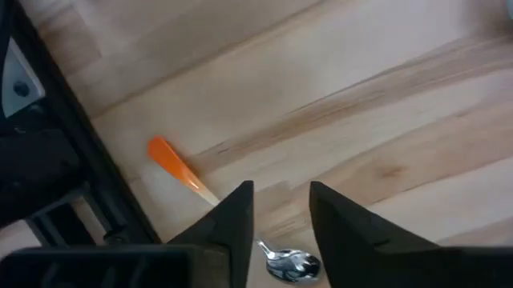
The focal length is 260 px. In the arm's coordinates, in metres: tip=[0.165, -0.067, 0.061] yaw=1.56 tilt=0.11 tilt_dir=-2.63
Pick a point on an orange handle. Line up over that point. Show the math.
Orange handle: pixel (163, 154)
Spot straight below the gripper: (279, 146)
Error right in the image ≈ -0.083 m
Error up in the image ≈ -0.006 m
Image right, in the arm's axes = (cos(yaw), sin(yaw)) = (cos(1.56), sin(1.56)) = (0.011, 1.000)
Image up, in the arm's axes = (-sin(yaw), cos(yaw)) = (-1.000, 0.011)
Move = error right × image right + error up × image up = -0.083 × (0.011, 1.000) + (-0.006) × (-1.000, 0.011) = (0.005, -0.083) m
Target = tip + move = (0.165, -0.067) + (0.005, -0.083) = (0.170, -0.150) m
Distance to move = √(0.005² + (-0.083)²) = 0.083 m
Lined up before moving (within 0.02 m)? 0.083 ≥ 0.02, so no
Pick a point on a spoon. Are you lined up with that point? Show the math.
Spoon: pixel (292, 265)
Spot straight below the gripper: (279, 146)
Error right in the image ≈ 0.012 m
Error up in the image ≈ -0.095 m
Image right, in the arm's axes = (cos(yaw), sin(yaw)) = (cos(1.56), sin(1.56)) = (0.011, 1.000)
Image up, in the arm's axes = (-sin(yaw), cos(yaw)) = (-1.000, 0.011)
Move = error right × image right + error up × image up = 0.012 × (0.011, 1.000) + (-0.095) × (-1.000, 0.011) = (0.095, 0.011) m
Target = tip + move = (0.165, -0.067) + (0.095, 0.011) = (0.260, -0.056) m
Distance to move = √(0.095² + 0.011²) = 0.096 m
Lined up (within 0.02 m)? 0.096 ≥ 0.02, so no
